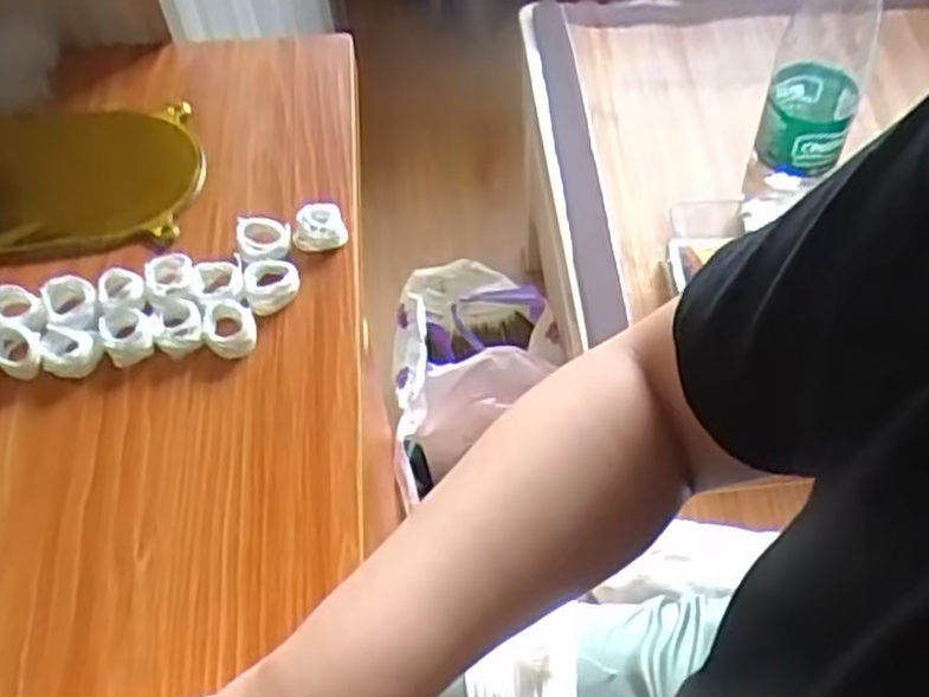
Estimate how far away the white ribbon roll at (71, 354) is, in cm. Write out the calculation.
Edge pixels: (39, 351), (103, 351)
Real size ≈ 3.3 cm
Size in pixels = 103 - 39 = 64 px
Focal length ≈ 880 px
Depth = focal length × real size / size in pixels = 880 × 3.3 / 64 = 45.4 cm
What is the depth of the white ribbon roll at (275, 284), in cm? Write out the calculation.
Edge pixels: (268, 259), (268, 316)
Real size ≈ 3.1 cm
Size in pixels = 316 - 259 = 57 px
Depth = focal length × real size / size in pixels = 880 × 3.1 / 57 = 47.9 cm
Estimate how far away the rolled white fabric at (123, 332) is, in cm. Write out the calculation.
Edge pixels: (123, 305), (123, 368)
Real size ≈ 3.3 cm
Size in pixels = 368 - 305 = 63 px
Depth = focal length × real size / size in pixels = 880 × 3.3 / 63 = 46.1 cm
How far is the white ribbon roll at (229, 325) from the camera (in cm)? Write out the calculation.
Edge pixels: (229, 298), (229, 359)
Real size ≈ 3.2 cm
Size in pixels = 359 - 298 = 61 px
Depth = focal length × real size / size in pixels = 880 × 3.2 / 61 = 46.2 cm
